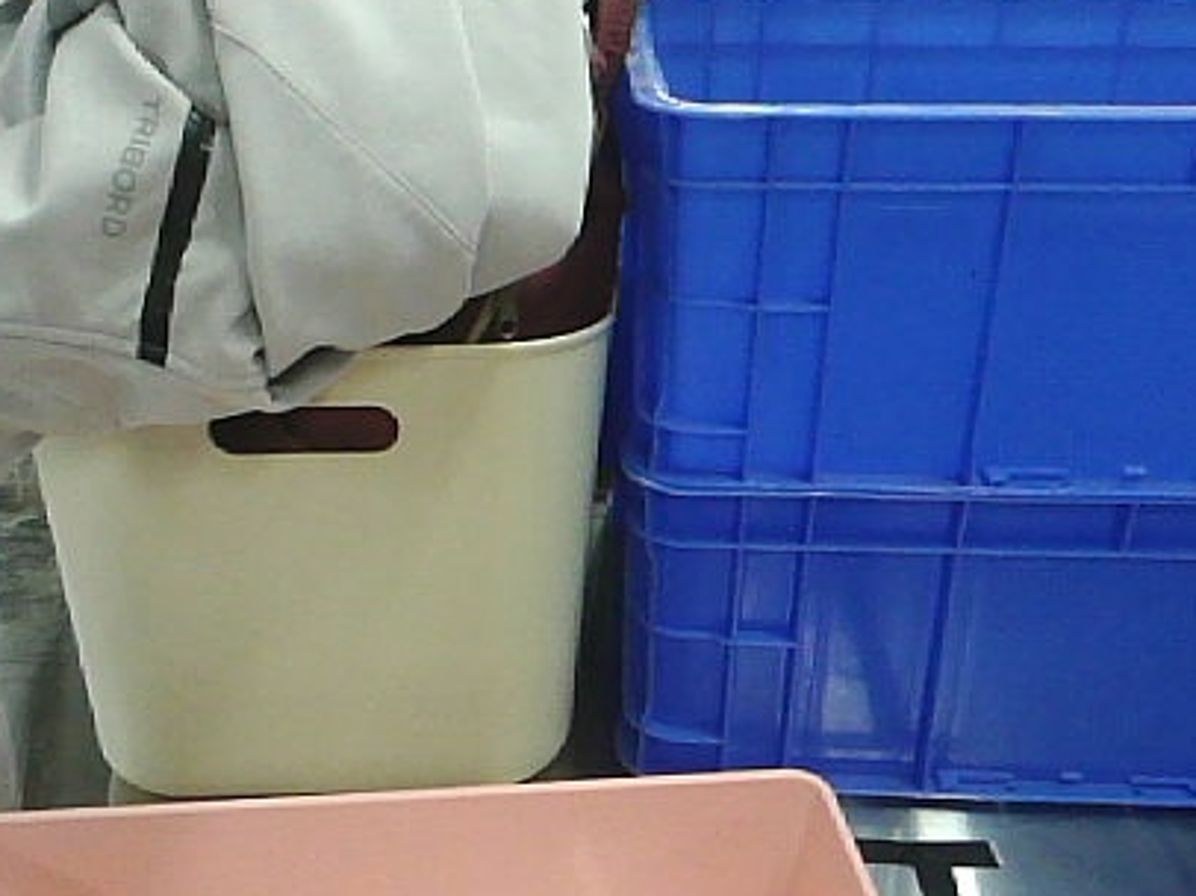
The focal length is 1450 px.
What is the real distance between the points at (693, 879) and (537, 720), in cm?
14.1
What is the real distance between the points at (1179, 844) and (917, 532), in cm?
19.9
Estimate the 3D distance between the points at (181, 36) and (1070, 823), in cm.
52.0
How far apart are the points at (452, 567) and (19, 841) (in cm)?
20.5
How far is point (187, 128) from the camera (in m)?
0.46
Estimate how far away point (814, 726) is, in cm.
67.3
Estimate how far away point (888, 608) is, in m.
0.65
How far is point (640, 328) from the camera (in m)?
0.62
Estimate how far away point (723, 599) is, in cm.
64.6
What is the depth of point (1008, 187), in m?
0.56
